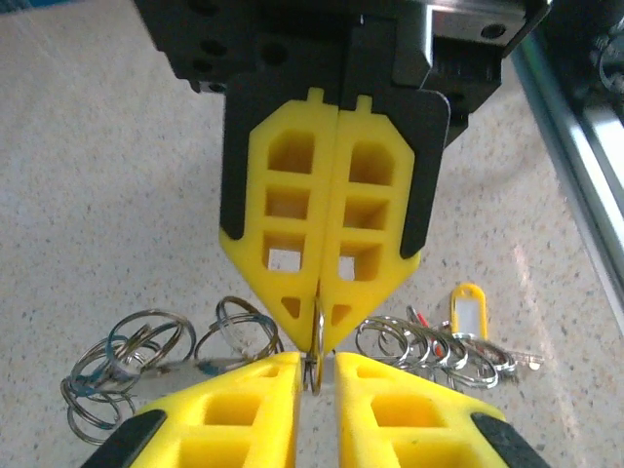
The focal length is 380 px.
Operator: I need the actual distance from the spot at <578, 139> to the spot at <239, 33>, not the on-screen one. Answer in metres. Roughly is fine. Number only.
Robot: 0.32
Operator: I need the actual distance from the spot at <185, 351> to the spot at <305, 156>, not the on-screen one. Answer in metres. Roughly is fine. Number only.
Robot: 0.24
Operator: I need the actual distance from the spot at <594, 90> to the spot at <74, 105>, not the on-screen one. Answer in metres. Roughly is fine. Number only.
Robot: 0.54
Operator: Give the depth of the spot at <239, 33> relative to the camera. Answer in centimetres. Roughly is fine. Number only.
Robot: 9
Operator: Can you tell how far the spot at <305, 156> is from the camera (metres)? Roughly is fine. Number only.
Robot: 0.09
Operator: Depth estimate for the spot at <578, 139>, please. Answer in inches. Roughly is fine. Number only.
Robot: 12
